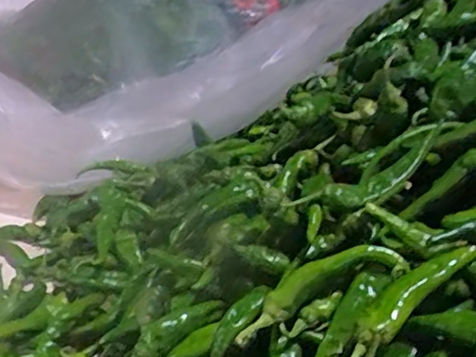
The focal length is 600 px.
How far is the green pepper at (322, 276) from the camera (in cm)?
46.5
